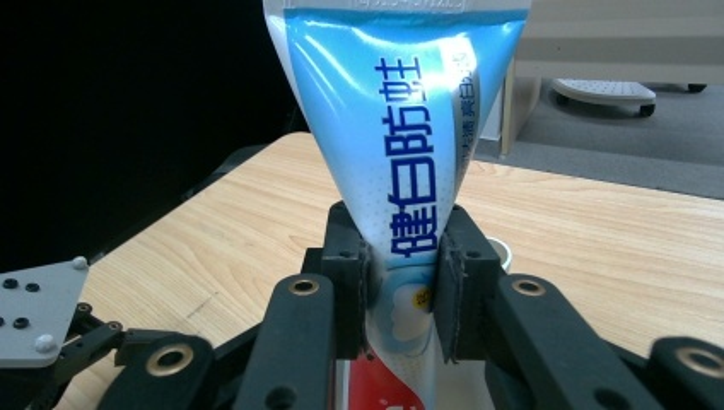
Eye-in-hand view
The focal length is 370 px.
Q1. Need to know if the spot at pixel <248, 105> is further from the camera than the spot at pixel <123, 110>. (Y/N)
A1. Y.

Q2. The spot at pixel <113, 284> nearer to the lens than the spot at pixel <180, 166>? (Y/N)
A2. Y.

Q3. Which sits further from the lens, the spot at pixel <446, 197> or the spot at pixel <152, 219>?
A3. The spot at pixel <152, 219>.

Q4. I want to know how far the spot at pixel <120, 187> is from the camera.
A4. 1.26 meters.

